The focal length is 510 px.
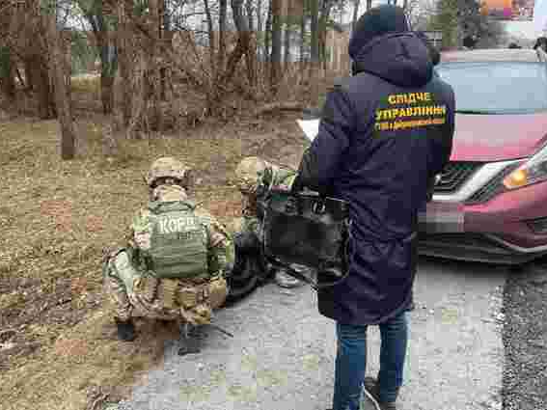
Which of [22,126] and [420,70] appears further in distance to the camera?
[22,126]

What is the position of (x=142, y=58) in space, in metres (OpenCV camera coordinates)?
(-2.14, -2.39, 8.17)

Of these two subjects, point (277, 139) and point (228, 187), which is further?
point (277, 139)

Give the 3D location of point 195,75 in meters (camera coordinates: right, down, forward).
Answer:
(-1.55, -2.56, 9.97)

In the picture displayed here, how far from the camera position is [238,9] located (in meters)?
10.8

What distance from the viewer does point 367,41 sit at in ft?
6.40

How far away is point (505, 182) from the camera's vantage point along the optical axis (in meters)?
3.54

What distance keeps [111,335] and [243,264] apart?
105cm

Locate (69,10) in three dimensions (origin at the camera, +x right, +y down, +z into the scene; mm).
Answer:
(-3611, -3456, 8863)

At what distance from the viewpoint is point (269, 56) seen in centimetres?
1235

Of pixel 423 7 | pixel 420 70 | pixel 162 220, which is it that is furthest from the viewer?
pixel 423 7

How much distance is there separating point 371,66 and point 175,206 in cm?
142

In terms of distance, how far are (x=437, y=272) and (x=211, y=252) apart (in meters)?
1.97

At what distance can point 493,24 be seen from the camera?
2015 inches

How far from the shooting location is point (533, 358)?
9.64 feet

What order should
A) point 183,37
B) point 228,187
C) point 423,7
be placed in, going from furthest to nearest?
point 423,7
point 183,37
point 228,187

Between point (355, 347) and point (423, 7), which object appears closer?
point (355, 347)

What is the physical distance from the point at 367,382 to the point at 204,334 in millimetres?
1126

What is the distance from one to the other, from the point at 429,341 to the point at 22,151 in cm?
758

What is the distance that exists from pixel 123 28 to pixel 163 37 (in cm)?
155

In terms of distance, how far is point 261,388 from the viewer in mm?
2714

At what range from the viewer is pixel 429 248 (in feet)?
12.5

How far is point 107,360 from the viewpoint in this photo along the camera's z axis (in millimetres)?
2993
